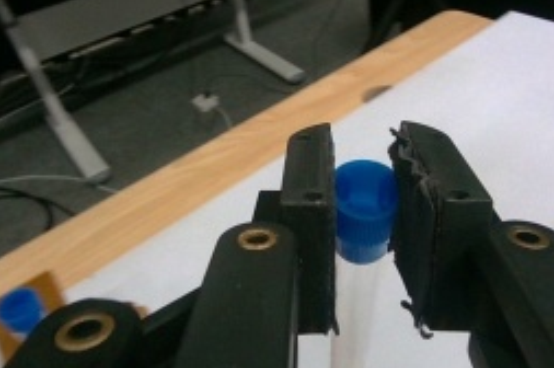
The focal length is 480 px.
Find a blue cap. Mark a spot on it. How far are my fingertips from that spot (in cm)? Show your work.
Where the fingertips would meet: at (359, 181), depth ≈ 11.4 cm
Blue cap: at (366, 185), depth ≈ 9.6 cm
Forward = object depth - fingertip depth = 9.6 - 11.4 = -1.8 cm
Right of the fingertips ≈ 0.0 cm
Down from the fingertips ≈ 0.0 cm
Total distance = √(forward² + right² + down²) = √((-1.8)² + 0.0² + 0.0²) = 1.8 cm
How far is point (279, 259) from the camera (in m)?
0.07
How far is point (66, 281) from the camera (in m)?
0.38
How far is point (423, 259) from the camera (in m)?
0.08
